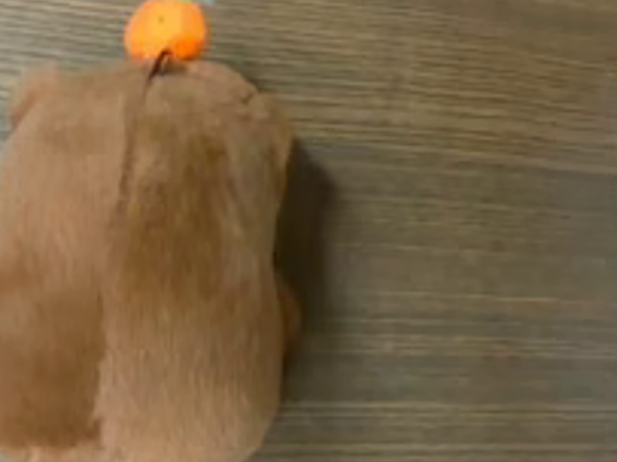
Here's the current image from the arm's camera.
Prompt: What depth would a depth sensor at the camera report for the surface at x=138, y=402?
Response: Roughly 22 cm from the viewpoint.

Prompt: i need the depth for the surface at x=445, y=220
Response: It's about 32 cm away.

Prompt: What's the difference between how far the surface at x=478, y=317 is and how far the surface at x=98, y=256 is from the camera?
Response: Estimated 10 cm.

